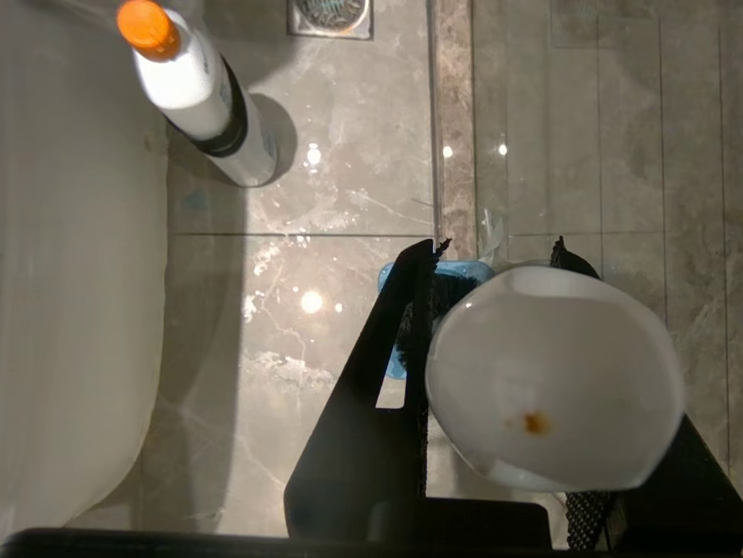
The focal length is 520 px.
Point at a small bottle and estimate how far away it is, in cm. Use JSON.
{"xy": [192, 88], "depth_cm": 36.5}
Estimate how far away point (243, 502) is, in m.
0.578
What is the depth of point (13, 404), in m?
0.306
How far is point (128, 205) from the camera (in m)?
0.484
